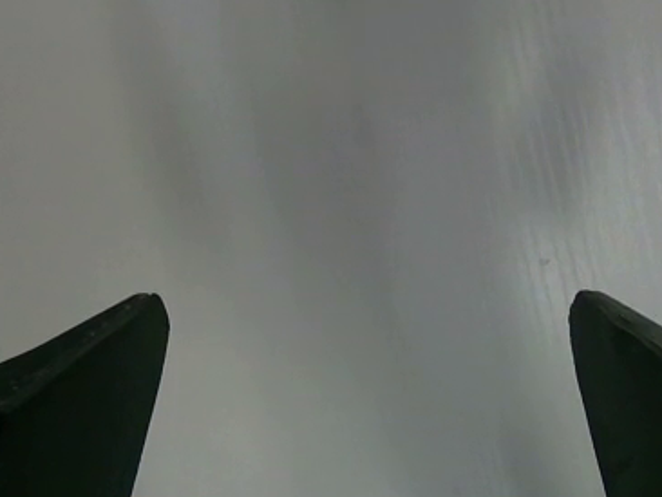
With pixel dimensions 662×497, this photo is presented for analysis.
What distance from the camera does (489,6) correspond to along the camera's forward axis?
0.215m

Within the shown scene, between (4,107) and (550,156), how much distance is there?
0.190 m

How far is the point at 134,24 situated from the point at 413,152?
10.2 centimetres

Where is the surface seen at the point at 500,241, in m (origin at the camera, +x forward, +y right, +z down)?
(0.237, 0.057, -0.003)

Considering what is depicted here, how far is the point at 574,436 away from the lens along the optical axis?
0.254 m

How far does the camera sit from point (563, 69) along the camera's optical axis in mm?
217

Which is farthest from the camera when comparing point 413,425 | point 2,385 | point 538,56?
point 413,425

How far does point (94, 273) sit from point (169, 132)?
6.3 cm

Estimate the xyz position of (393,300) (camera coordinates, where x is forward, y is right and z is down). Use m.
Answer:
(0.250, 0.022, 0.018)

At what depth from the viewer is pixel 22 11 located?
0.790ft

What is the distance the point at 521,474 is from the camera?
10.33 inches

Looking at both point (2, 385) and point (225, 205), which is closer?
point (2, 385)

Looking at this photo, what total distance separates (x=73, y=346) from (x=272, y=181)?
137 millimetres

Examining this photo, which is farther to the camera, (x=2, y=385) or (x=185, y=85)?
(x=185, y=85)

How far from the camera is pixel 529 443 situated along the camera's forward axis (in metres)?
0.258

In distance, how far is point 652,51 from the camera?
210 mm

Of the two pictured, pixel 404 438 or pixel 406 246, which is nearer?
pixel 406 246

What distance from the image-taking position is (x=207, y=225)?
0.831ft

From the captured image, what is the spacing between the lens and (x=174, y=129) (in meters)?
0.244

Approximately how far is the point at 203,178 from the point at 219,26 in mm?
52

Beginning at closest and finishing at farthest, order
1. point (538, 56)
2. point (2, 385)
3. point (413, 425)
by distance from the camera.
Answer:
point (2, 385), point (538, 56), point (413, 425)

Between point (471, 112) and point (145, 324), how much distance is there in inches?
5.18

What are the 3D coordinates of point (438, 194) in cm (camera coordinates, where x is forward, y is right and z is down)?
(23.6, 3.6, -1.8)
